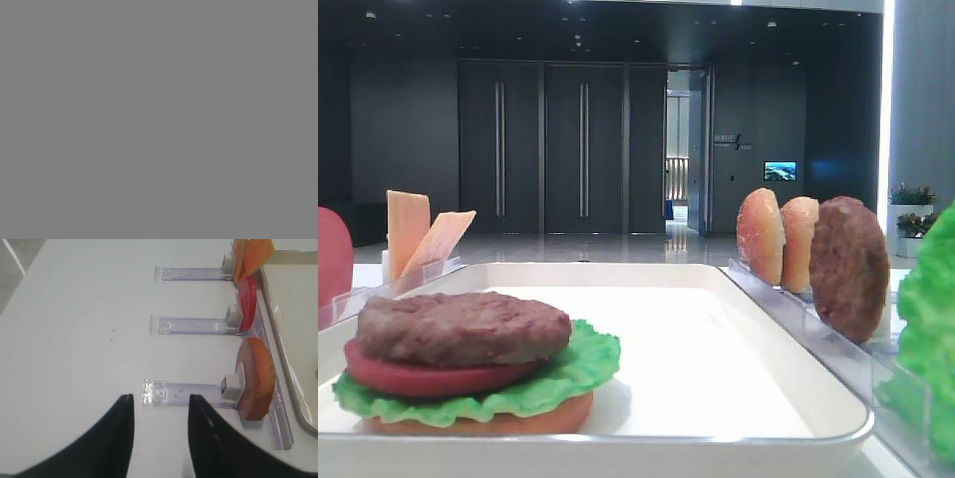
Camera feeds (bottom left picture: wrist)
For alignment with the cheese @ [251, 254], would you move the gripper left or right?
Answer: right
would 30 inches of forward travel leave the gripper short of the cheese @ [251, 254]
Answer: no
